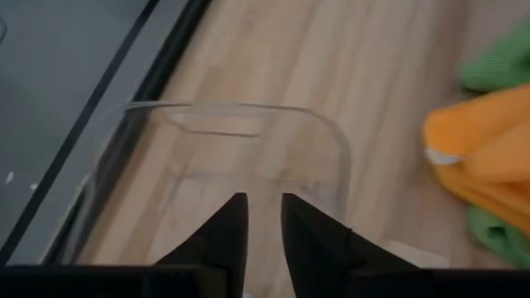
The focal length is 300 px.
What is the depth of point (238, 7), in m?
0.359
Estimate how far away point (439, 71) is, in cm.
27.0
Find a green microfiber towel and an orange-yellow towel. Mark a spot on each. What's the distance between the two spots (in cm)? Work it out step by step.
Green microfiber towel: pixel (496, 233), depth ≈ 20.7 cm
Orange-yellow towel: pixel (481, 131), depth ≈ 21.7 cm
Offset in the image plane ≈ 7.1 cm
Depth offset = 21.7 - 20.7 = 1.0 cm
Distance = √(offset in the image plane² + depth offset²) = √(7.1² + 1.0²) = 7.2 cm
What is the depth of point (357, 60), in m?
0.294
